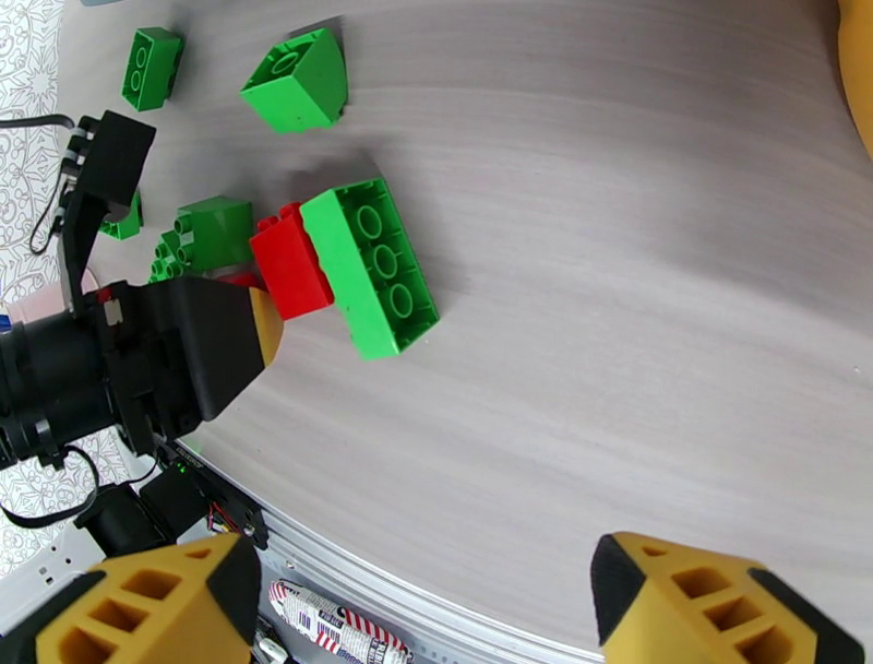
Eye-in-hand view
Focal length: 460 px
Input: Is the long green brick @ [353, 224] small enough across to fit a 0.02 m opening? Write 1 for yes and 0 for no.
Output: 0
Input: Measure longest side of the long green brick @ [353, 224]. I need it in m. Digits only.
Output: 0.063
Input: Find the depth of the long green brick @ [353, 224]. I need it in m. Digits only.
Output: 0.157
